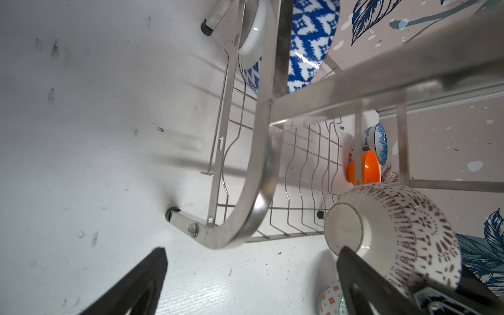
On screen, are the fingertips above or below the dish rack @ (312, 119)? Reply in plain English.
In the camera image, the fingertips are below the dish rack @ (312, 119).

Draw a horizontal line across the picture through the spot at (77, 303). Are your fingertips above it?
Yes.

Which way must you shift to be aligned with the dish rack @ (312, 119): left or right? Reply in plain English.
With respect to the fingers, the dish rack @ (312, 119) is located on the right.

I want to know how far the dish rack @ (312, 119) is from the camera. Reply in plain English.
The distance between the lens and the dish rack @ (312, 119) is 3.5 inches.

